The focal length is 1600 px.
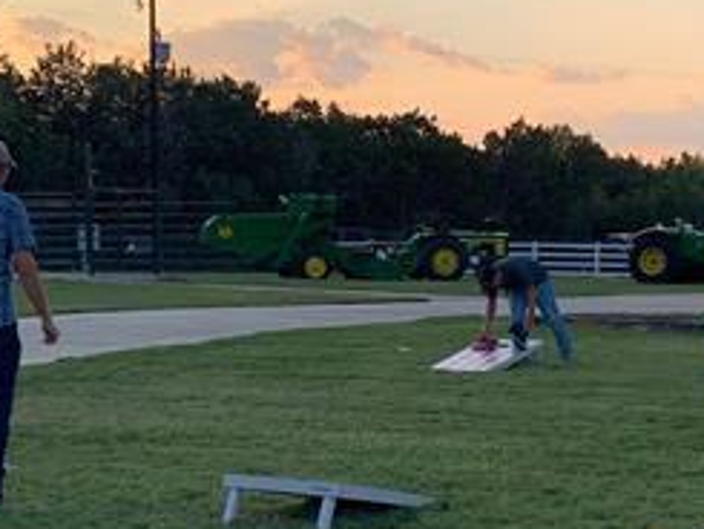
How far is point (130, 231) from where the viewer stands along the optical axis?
44.7 metres

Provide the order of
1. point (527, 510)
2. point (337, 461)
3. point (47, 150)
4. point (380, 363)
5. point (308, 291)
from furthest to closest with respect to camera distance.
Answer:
point (47, 150), point (308, 291), point (380, 363), point (337, 461), point (527, 510)

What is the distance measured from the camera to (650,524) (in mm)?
7432

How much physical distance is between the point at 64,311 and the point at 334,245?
51.2 feet

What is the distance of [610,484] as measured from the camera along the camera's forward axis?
27.7 ft

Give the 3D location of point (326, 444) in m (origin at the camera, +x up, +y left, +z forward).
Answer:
(-1.11, 0.16, 9.89)

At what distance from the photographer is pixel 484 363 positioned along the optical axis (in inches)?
565

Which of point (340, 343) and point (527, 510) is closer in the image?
point (527, 510)

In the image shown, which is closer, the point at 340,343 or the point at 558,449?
the point at 558,449

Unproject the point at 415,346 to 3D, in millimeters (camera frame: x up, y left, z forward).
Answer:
(-878, -667, 17204)

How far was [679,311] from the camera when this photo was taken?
950 inches

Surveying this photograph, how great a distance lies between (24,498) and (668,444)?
13.6 feet

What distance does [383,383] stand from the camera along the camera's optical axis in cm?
1338

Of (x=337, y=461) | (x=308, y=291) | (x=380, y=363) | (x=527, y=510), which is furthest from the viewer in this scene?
(x=308, y=291)

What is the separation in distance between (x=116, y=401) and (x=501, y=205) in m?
58.4

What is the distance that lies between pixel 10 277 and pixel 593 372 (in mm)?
7640

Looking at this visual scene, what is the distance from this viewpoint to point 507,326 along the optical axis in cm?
2004

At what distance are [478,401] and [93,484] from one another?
178 inches

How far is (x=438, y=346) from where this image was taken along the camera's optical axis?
17.2 m

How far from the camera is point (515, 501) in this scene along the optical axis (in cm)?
791

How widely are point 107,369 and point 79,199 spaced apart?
30.4 metres

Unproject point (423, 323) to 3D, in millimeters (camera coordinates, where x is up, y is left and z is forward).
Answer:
(-769, -921, 20935)
